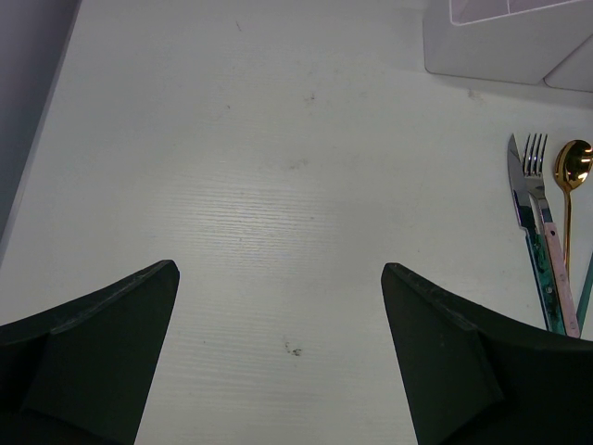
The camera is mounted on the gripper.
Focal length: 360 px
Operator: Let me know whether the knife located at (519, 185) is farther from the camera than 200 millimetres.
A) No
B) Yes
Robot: B
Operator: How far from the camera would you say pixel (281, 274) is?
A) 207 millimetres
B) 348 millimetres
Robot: B
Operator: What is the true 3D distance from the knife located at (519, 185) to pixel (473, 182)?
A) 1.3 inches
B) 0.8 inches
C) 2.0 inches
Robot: C
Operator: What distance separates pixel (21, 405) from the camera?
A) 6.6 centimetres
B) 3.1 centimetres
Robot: A
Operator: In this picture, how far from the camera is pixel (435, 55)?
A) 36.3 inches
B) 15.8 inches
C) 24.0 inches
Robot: B
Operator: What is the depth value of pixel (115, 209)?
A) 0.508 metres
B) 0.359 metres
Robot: B
